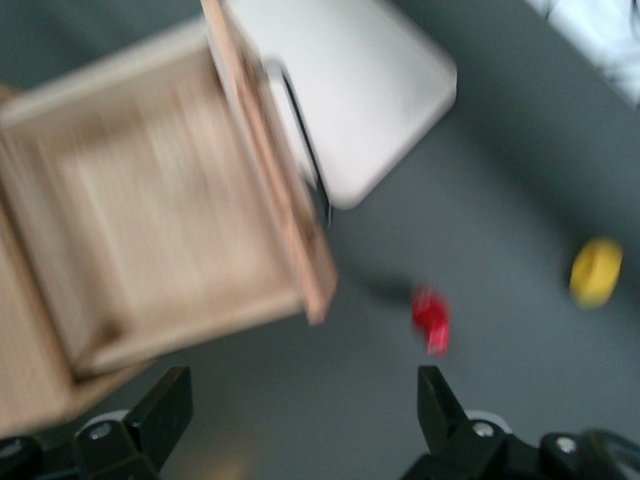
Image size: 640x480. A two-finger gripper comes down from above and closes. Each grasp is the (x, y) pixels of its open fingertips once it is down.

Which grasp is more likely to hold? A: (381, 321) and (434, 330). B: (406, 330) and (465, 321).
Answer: B

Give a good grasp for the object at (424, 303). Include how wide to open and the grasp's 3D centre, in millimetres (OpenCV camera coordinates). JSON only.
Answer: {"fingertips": [[409, 320], [455, 334]], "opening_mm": 64, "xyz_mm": [145, 117, 517]}

